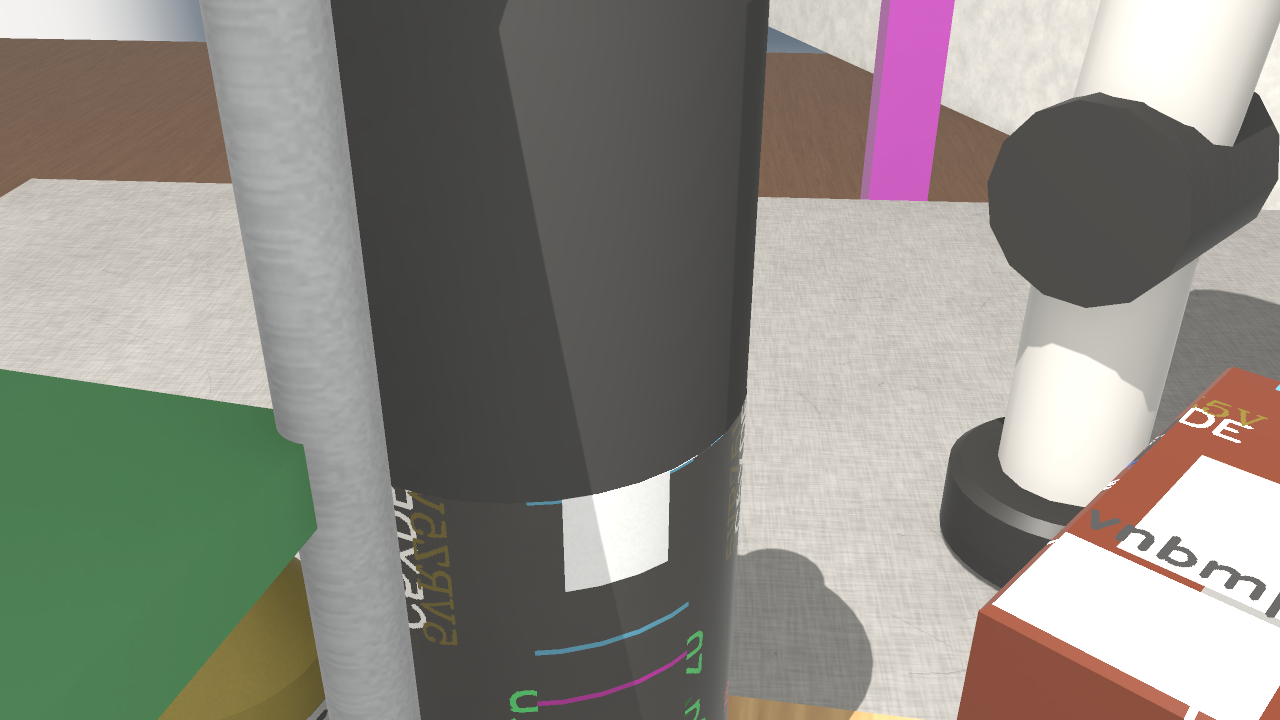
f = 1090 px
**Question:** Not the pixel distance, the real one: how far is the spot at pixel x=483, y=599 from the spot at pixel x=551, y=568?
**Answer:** They're about 1.4 cm apart.

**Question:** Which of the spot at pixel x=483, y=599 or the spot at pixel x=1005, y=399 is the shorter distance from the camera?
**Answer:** Looks like the spot at pixel x=483, y=599.

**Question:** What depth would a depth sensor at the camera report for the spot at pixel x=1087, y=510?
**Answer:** Maybe 11.0 cm.

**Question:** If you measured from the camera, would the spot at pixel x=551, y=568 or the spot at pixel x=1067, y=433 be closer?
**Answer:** Should be the spot at pixel x=551, y=568.

